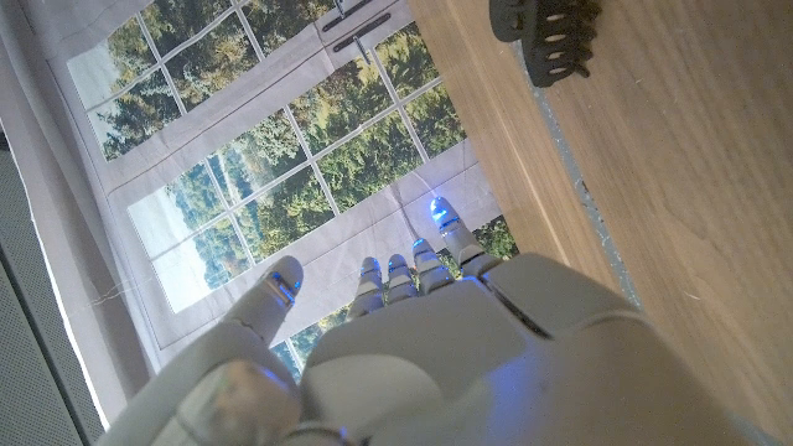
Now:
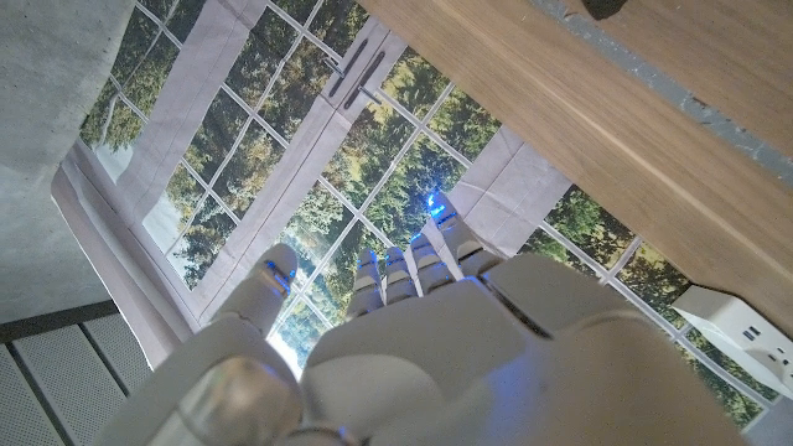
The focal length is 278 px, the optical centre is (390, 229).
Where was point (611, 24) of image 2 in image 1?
[552, 93]
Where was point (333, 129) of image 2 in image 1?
[315, 65]
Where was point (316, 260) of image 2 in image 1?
[255, 186]
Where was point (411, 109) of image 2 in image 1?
[395, 84]
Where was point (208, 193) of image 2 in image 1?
[159, 67]
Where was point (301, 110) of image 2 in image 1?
[289, 30]
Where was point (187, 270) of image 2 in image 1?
[109, 138]
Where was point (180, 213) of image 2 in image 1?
[118, 73]
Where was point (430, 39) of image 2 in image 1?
[433, 27]
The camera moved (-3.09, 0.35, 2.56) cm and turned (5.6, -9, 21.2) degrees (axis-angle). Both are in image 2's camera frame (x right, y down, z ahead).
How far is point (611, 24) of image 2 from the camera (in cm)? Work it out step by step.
Same point in image 1: (552, 93)
Lens distortion: small, but non-square pixels can throw off triangulation
Estimated depth ~ 20.3 cm
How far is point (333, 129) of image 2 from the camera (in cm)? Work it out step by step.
Same point in image 1: (315, 65)
Lens distortion: small, but non-square pixels can throw off triangulation
Estimated depth ~ 56.2 cm
